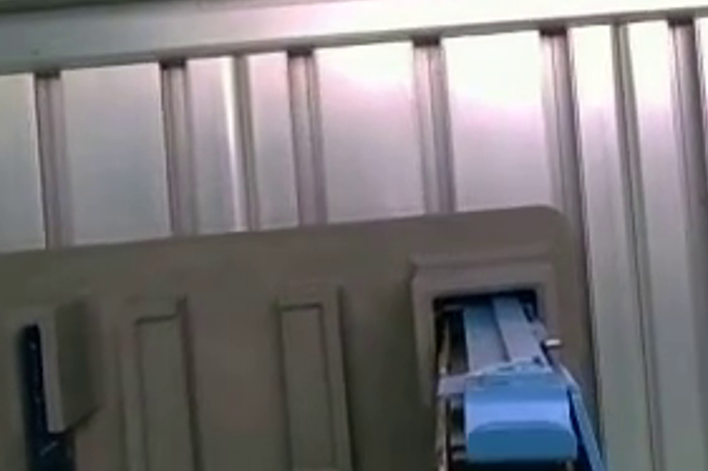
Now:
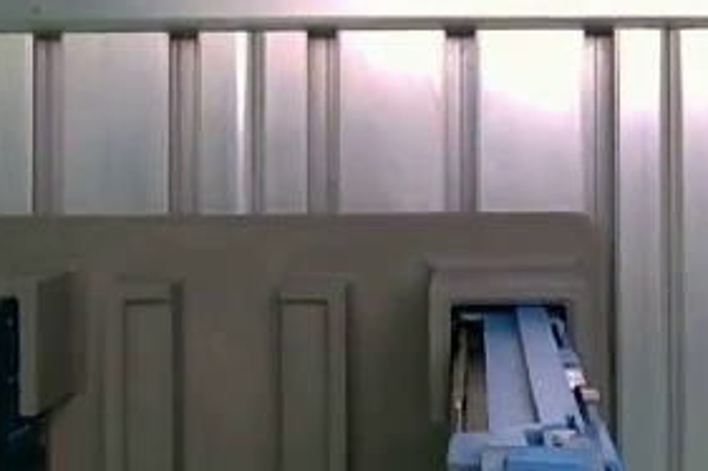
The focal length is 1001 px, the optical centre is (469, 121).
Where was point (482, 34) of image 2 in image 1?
[447, 42]
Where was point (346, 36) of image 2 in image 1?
[322, 54]
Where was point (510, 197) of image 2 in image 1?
[484, 195]
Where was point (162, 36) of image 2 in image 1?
[153, 66]
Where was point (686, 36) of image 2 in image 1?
[634, 30]
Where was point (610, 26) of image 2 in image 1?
[564, 26]
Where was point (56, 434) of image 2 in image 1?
[82, 447]
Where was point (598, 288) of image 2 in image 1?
[570, 273]
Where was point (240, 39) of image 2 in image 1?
[225, 63]
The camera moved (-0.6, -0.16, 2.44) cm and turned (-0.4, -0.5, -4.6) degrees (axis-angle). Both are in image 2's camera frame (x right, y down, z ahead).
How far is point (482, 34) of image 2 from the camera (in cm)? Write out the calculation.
Match in image 1: (447, 42)
Lens distortion: small
Corrected for the turn = (447, 42) rotated by (0.4, 0.5, 4.6) degrees = (462, 34)
Disparity in x = 462 − 482 = -20 px
Pixels from centre = 462 − 469 = -7 px
Depth = (focal length × move right − pixels from centre × move ahead) ÷ disparity = (1001 × (-0.6) − (-7) × 2.44) ÷ (-20) = (-600.6 − (-17.08)) ÷ (-20) = -583.52 ÷ (-20) = 29.2 cm
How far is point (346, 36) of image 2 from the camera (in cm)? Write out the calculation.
Match in image 1: (322, 54)
Lens distortion: small
Corrected for the turn = (322, 54) rotated by (0.4, 0.5, 4.6) degrees = (337, 36)
Disparity in x = 337 − 346 = -9 px, too small to triangulate
Estimated depth ≈ 28.4 cm
